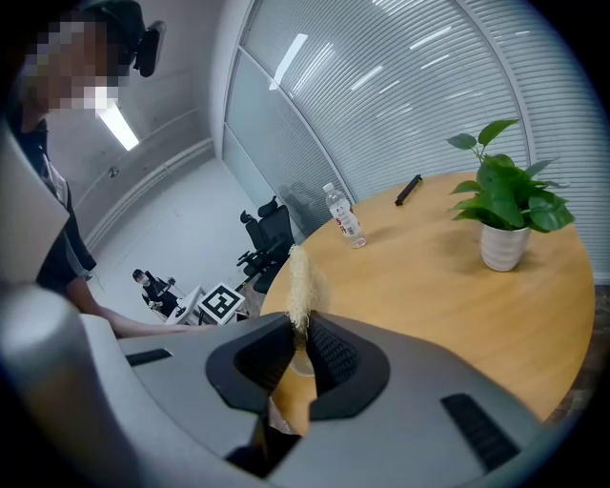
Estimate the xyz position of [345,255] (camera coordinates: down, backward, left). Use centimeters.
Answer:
(5.2, -47.2, -13.6)

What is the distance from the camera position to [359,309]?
0.912 feet

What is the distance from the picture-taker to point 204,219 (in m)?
2.41

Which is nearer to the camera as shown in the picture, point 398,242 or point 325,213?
point 398,242

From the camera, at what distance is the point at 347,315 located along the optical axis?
0.934 ft

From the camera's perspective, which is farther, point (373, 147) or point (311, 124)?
point (311, 124)

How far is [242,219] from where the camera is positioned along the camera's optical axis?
211.3 cm

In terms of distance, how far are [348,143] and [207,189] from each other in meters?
2.76

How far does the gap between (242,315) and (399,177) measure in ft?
3.04

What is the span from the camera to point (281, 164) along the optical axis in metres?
1.38

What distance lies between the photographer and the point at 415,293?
225mm

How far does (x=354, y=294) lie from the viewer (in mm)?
321

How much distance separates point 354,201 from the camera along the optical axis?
3.440 ft

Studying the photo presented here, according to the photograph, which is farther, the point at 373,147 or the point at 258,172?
the point at 258,172

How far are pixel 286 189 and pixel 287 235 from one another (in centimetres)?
56.7

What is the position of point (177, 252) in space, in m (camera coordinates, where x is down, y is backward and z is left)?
(0.217, -2.189, 2.408)

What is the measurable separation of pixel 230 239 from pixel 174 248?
3.647ft

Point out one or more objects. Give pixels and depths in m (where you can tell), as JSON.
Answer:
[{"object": "scrubber", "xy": [298, 275]}, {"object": "dark stick", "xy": [409, 189], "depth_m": 0.521}]
